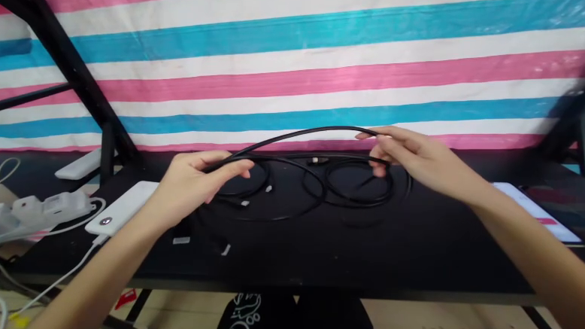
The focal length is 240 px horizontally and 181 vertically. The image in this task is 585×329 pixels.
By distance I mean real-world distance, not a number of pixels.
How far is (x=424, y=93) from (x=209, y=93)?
479mm

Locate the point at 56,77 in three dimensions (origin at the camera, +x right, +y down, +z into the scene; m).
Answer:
(-0.573, -0.274, 0.494)

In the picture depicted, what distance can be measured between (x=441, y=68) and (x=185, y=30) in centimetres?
52.5

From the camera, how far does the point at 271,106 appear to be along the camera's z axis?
0.531m

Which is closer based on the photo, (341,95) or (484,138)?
(341,95)

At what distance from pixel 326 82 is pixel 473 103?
0.362m

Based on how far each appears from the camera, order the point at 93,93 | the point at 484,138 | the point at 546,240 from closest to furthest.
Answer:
the point at 546,240, the point at 93,93, the point at 484,138

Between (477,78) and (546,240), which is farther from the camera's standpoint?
(477,78)

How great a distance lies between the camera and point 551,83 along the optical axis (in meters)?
0.506

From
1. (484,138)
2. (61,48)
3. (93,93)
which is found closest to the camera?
(61,48)

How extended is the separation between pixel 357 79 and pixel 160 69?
42.9 centimetres

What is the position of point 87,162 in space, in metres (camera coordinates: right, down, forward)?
(-0.545, -0.007, 0.606)

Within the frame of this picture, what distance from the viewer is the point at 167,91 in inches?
19.66

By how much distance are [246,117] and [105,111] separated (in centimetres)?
36.7

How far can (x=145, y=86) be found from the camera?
489mm

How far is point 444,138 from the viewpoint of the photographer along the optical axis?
0.644 meters

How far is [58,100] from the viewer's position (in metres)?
0.562

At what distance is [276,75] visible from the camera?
1.514 feet

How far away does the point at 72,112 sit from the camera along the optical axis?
57.7 centimetres

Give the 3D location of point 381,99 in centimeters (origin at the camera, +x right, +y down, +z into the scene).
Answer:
(20.1, -19.1, 51.3)

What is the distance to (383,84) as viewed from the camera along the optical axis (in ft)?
1.575

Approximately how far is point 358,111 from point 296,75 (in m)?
0.190

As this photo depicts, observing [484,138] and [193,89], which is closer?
[193,89]
